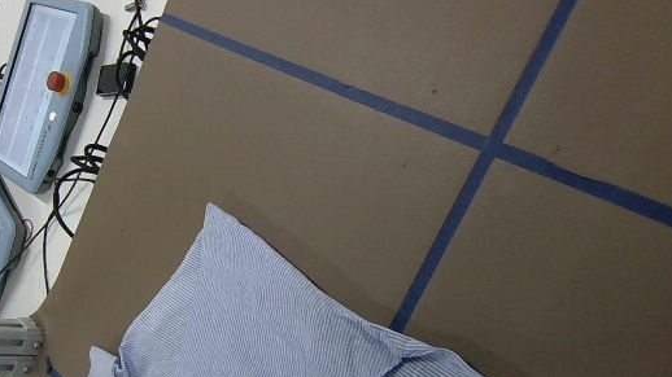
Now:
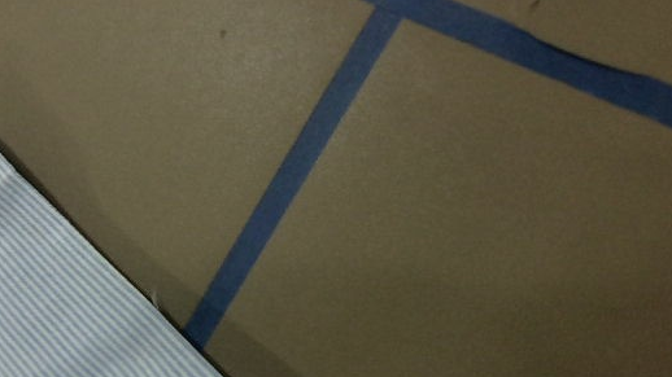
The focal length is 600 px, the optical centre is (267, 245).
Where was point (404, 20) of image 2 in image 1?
[495, 158]
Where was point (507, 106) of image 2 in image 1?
[546, 198]
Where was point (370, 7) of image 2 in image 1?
[478, 151]
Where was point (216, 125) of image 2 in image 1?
[404, 211]
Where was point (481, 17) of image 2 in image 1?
[532, 156]
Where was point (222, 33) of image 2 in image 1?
[403, 165]
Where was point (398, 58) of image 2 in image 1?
[494, 177]
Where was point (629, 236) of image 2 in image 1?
[603, 255]
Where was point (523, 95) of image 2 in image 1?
[553, 193]
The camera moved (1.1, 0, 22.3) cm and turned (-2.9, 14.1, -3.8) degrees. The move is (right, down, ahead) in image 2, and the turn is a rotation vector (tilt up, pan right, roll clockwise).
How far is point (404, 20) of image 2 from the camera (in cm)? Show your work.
In image 1: (495, 158)
Lens distortion: small
With the camera's turn undone = (495, 158) rotated by (2.9, -14.1, 3.8) degrees = (345, 143)
Shift in y = 143 - 20 = 123 px
Pixels from centre = 143 - 245 = -102 px
Depth = (focal length × move down - pixels from centre × move ahead) / shift = (600 × 0 - (-102) × 22.3) / 123 = (0 - (-2274.6)) / 123 = 2274.6 / 123 = 18.5 cm
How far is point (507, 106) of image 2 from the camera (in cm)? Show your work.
In image 1: (546, 198)
Lens distortion: small
With the camera's turn undone = (546, 198) rotated by (2.9, -14.1, 3.8) degrees = (386, 185)
Shift in x = 386 - 507 = -121 px
Pixels from centre = 386 - 267 = 119 px
Depth = (focal length × move right - pixels from centre × move ahead) / shift = (600 × 1.1 - 119 × 22.3) / (-121) = (660 - 2653.7) / (-121) = -1993.7 / (-121) = 16.5 cm
